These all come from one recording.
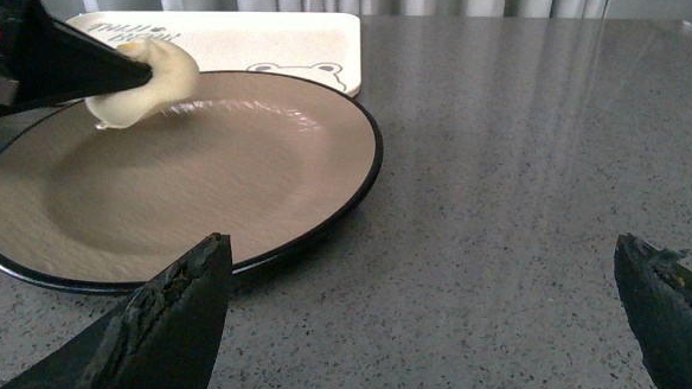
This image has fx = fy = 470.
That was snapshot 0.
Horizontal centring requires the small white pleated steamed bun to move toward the right.
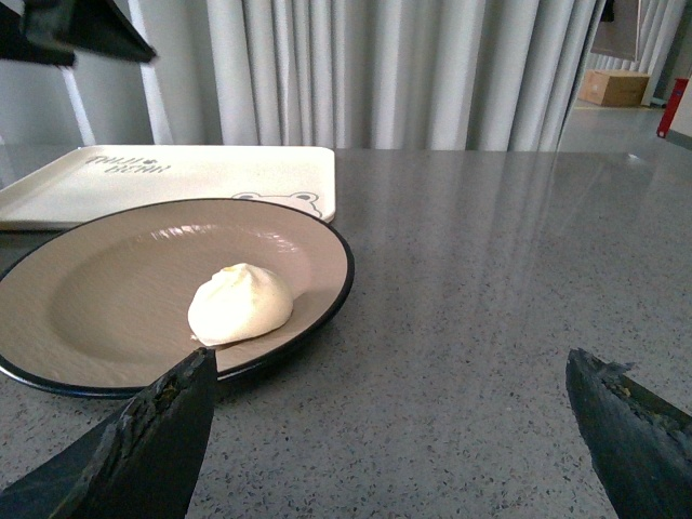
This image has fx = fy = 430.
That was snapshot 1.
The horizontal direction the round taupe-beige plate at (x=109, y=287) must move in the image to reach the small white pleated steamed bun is right.
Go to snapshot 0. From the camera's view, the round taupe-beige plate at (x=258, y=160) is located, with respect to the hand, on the left.
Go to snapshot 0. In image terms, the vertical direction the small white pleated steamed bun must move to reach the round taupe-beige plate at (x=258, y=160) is down.
